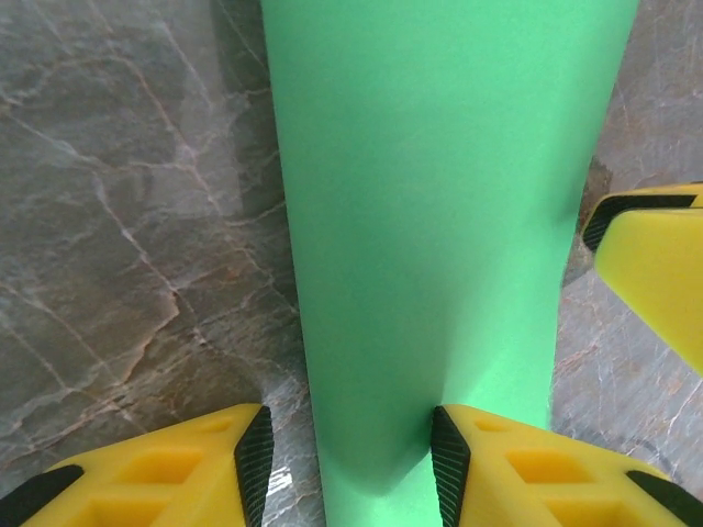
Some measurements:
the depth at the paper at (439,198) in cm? Roughly 7.5 centimeters.
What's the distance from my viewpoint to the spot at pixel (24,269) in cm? 6.4 centimeters, roughly.
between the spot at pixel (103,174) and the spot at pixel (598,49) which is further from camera The spot at pixel (598,49) is the farther one.
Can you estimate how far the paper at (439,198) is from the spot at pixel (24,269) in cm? It comes to 6.6 centimeters.
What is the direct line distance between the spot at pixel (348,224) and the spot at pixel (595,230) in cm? Roughly 8.9 centimeters.
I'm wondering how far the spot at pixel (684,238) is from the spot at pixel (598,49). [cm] Estimated: 4.6 centimeters.
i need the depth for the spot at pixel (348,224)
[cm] About 7.0 centimeters from the camera.
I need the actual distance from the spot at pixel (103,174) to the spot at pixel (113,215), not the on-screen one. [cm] I get 0.7 centimeters.
